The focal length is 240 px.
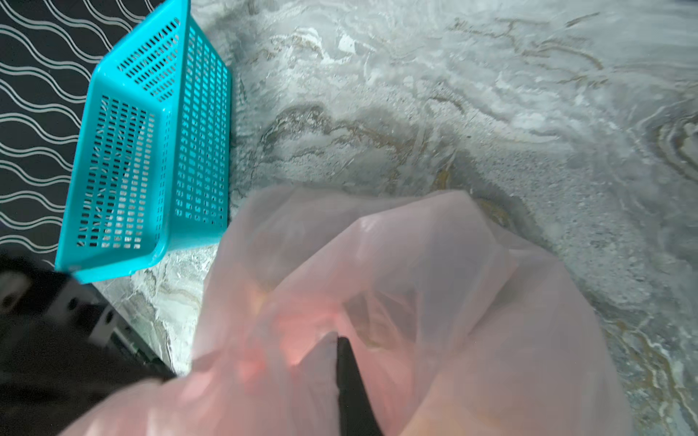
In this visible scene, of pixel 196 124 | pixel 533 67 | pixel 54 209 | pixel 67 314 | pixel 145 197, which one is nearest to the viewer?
pixel 67 314

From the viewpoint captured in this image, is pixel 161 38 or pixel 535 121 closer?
pixel 535 121

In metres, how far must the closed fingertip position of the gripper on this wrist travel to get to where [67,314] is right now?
0.117

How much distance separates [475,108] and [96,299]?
313mm

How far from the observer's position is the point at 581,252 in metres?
0.189

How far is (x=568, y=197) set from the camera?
199mm

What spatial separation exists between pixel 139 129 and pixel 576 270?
0.658m

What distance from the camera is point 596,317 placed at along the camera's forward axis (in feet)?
0.587

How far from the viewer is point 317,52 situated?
34.7cm

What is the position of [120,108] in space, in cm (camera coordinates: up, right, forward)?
(18.1, -40.0, 44.8)

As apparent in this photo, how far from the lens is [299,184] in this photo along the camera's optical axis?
317 millimetres

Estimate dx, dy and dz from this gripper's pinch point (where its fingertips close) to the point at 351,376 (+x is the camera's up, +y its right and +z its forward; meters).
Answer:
(0.006, 0.003, -0.023)

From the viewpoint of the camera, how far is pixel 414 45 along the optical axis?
0.285 m

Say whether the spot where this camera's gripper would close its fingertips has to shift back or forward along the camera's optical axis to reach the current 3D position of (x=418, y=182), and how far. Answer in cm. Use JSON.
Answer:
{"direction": "forward", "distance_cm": 15.7}

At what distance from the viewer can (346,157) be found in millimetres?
295

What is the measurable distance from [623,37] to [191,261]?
537mm

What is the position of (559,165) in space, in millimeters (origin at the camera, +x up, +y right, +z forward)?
(38, 187, 206)

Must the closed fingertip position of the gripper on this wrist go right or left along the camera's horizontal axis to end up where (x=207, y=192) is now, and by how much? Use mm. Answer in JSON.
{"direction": "left", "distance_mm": 176}

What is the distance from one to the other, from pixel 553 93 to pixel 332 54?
0.256 m

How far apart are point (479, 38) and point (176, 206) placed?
0.366 meters

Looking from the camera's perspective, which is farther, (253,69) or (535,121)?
(253,69)

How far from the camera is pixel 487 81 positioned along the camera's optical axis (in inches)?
9.57

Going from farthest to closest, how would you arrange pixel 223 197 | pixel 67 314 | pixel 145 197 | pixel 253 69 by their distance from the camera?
1. pixel 145 197
2. pixel 253 69
3. pixel 223 197
4. pixel 67 314

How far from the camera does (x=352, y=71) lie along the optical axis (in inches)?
12.43

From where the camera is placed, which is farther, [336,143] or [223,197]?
[223,197]

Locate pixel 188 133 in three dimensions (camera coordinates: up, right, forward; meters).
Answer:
(0.093, -0.187, 0.305)

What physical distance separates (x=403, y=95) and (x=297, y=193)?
0.165 meters
